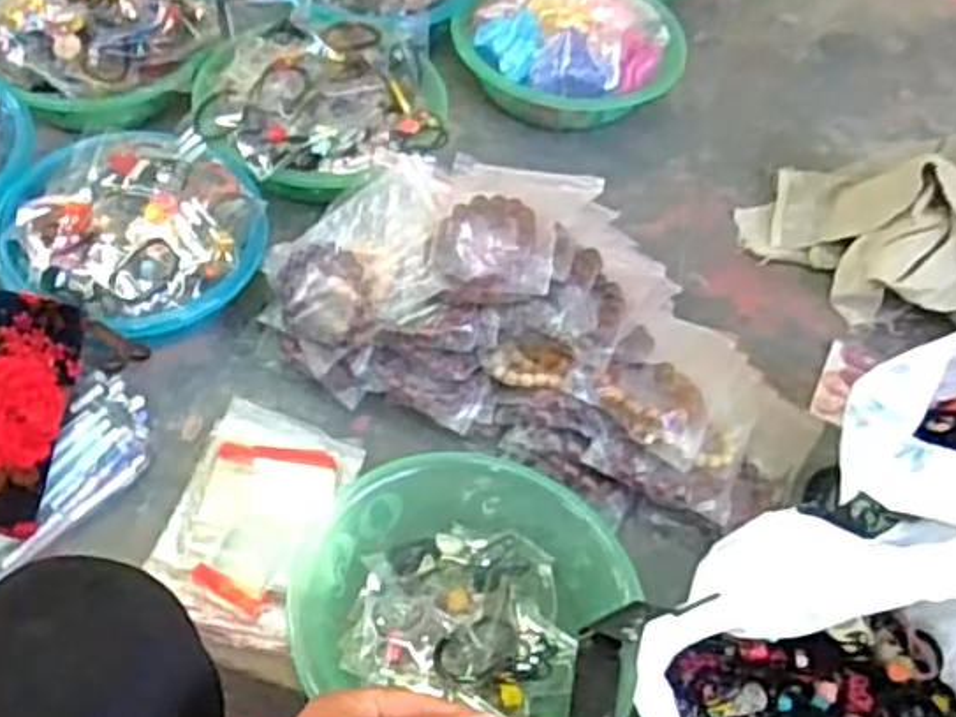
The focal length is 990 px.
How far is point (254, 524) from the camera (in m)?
0.731
